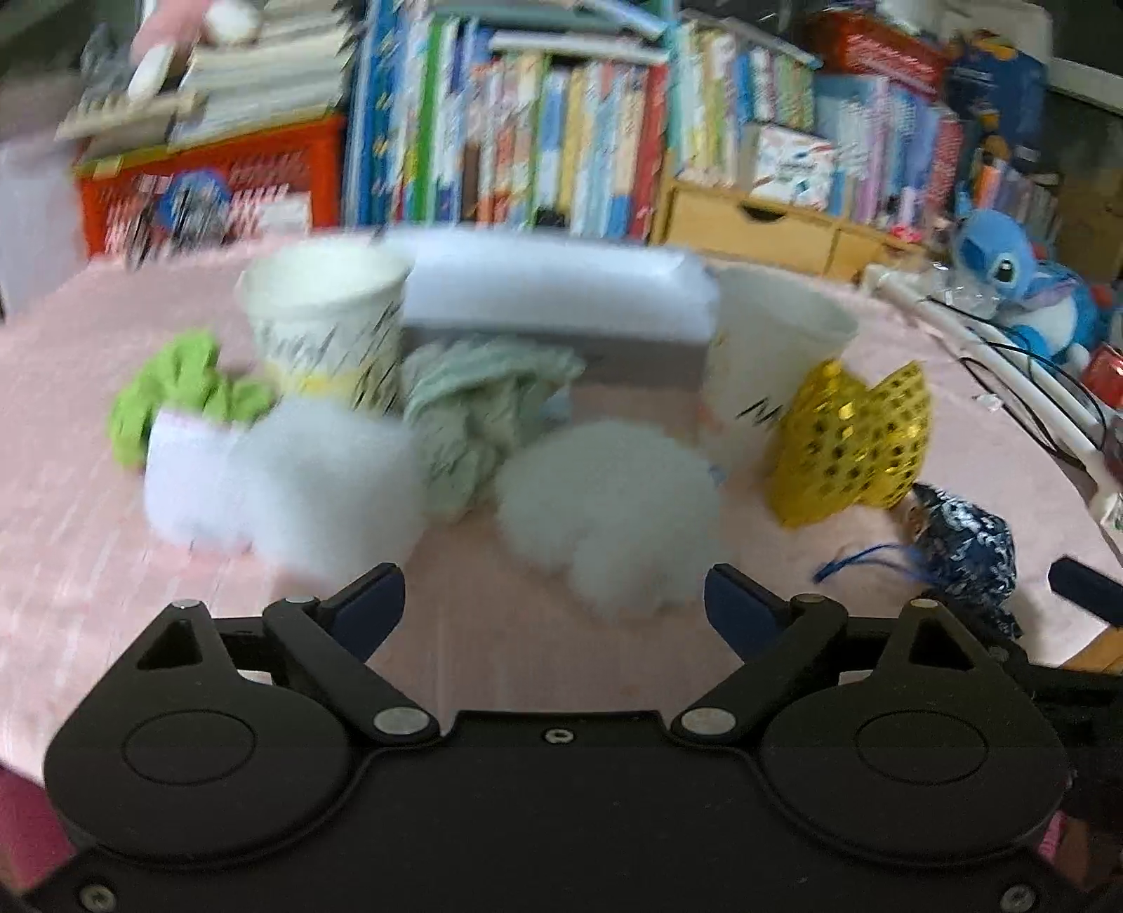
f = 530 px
After a horizontal mirror of the image, is the white fluffy ball at (618, 505) found to the right or left of the green scrunchie at (181, 378)?
Left
Were the white fluffy ball at (618, 505) swapped with the green scrunchie at (181, 378), would the white fluffy ball at (618, 505) move toward the left side of the frame?
Yes
